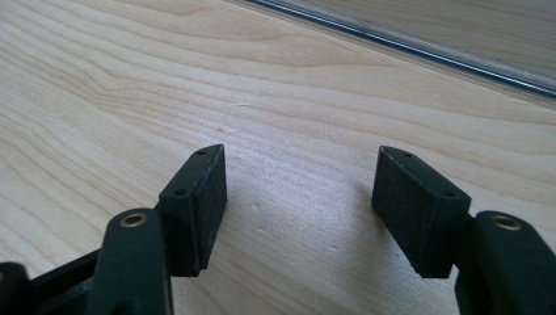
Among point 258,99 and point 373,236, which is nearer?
point 373,236

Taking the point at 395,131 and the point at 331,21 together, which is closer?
the point at 395,131

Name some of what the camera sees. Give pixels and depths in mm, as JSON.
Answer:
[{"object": "desk", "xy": [295, 92], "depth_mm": 131}]

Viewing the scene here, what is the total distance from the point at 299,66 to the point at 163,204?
10.0 centimetres

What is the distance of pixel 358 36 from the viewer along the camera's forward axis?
0.492 feet

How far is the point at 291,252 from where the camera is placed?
97 mm

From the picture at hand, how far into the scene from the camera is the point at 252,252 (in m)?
0.10

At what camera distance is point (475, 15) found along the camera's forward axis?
0.16m

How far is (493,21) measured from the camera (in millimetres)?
155

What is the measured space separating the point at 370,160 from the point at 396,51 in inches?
2.65

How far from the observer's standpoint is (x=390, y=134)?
12.0 centimetres

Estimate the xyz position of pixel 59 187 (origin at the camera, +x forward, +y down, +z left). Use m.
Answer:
(0.108, 0.011, 0.083)

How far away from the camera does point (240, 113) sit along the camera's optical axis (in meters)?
0.12

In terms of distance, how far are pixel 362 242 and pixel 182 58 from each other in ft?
0.39

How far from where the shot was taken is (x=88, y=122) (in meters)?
0.12

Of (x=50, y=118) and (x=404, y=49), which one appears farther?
(x=404, y=49)

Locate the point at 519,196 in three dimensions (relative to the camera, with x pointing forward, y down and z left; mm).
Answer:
(106, 14, -91)

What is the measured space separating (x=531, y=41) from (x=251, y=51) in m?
0.14
